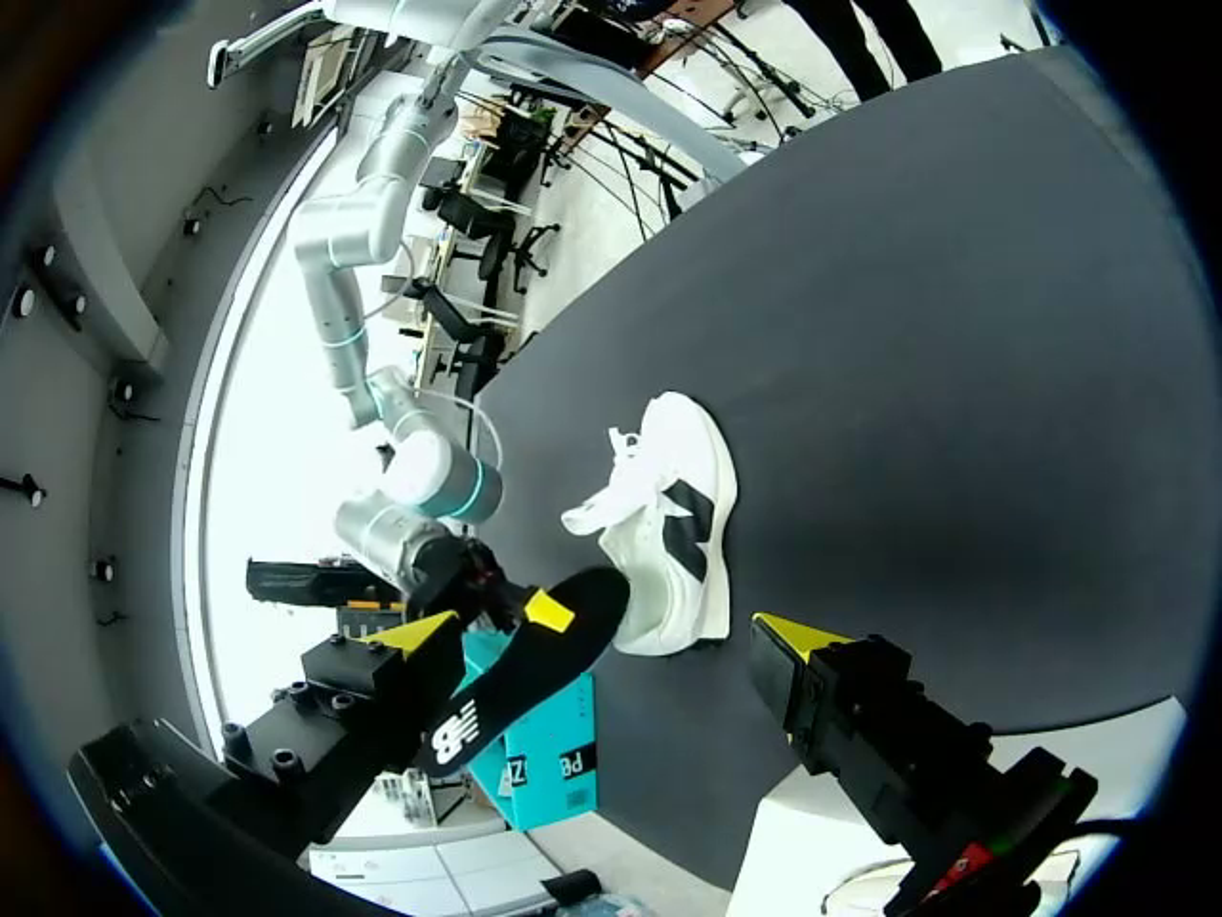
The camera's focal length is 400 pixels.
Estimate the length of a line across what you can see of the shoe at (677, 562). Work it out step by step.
Actual size: about 24.2 cm
Opposite edges: (623, 434), (709, 638)
Apparent size = sqrt((709 - 623)^2 + (638 - 434)^2) = 221 px
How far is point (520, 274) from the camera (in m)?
3.31
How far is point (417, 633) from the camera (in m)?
0.08
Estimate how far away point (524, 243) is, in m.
2.96
